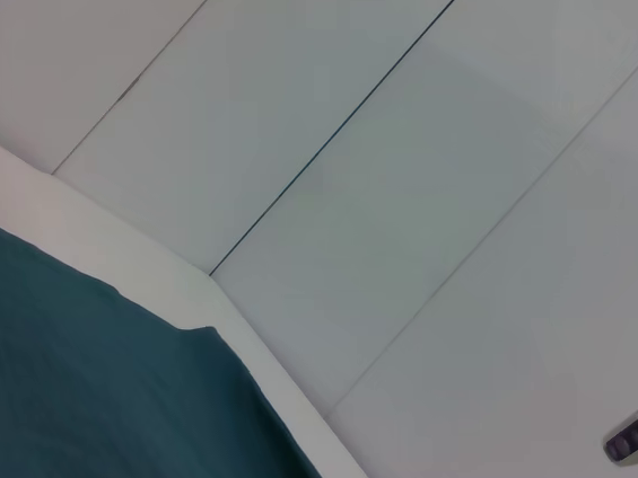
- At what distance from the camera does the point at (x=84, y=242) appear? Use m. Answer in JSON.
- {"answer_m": 0.871}
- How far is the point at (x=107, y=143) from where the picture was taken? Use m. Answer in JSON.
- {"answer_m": 1.052}
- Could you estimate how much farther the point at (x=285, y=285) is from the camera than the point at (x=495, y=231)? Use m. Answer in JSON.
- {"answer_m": 0.162}
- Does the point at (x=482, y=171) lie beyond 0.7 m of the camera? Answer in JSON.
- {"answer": true}
